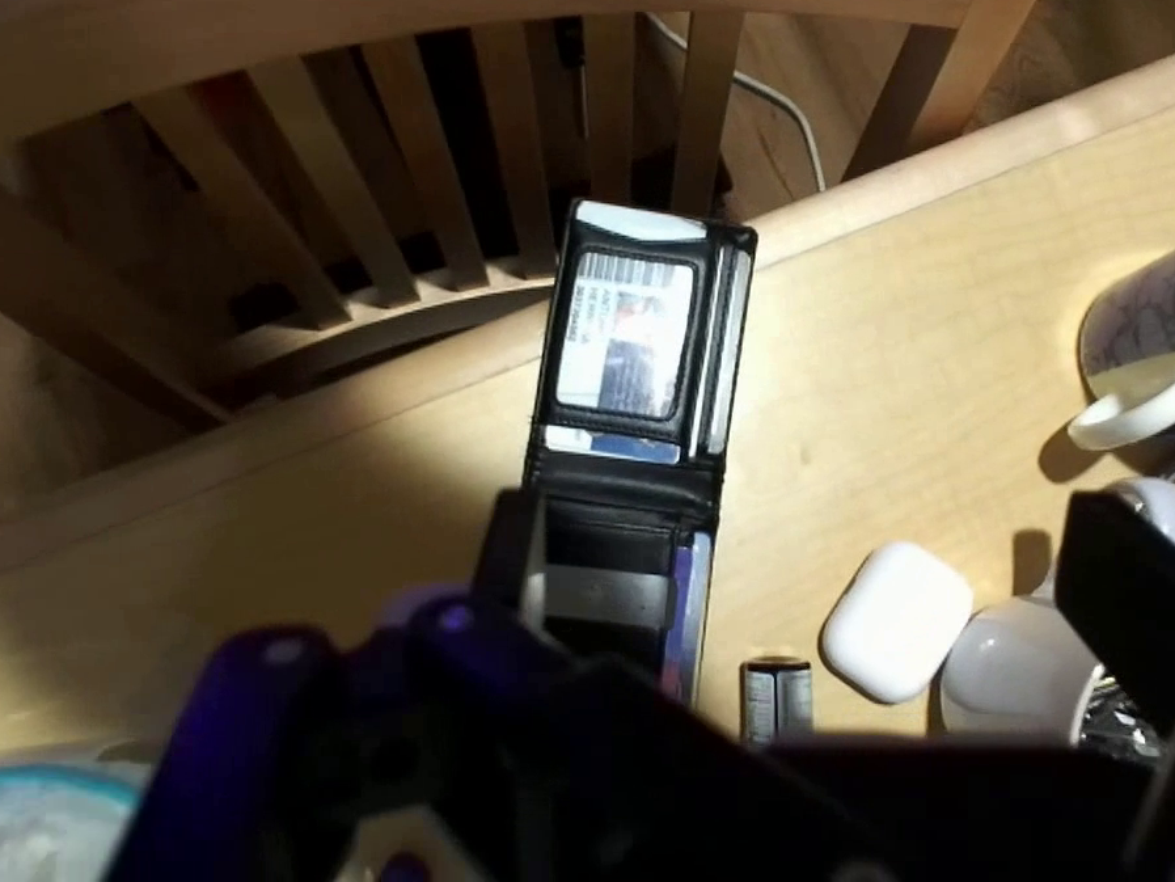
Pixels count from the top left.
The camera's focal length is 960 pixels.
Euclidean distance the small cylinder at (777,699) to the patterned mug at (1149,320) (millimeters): 202
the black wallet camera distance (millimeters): 386
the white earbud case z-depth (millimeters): 387
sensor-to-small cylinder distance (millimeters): 371
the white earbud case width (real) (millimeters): 47
